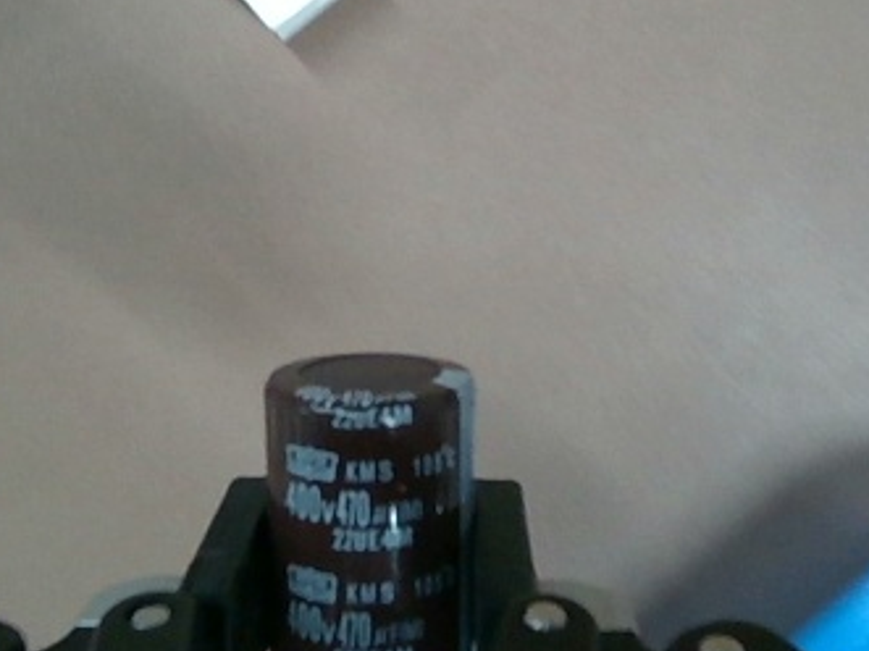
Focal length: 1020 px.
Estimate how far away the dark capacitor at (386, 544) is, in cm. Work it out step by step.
True span ≈ 2.6 cm
Edge pixels: (276, 548), (470, 542)
Span in pixels = √((470 - 276)² + (548 - 542)²) = 194 px
Distance = focal length × true span / span in pixels = 1020 × 2.6 / 194 = 13.7 cm
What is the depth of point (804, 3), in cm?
23.9
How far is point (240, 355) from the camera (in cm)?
24.6
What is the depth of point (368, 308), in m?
0.246
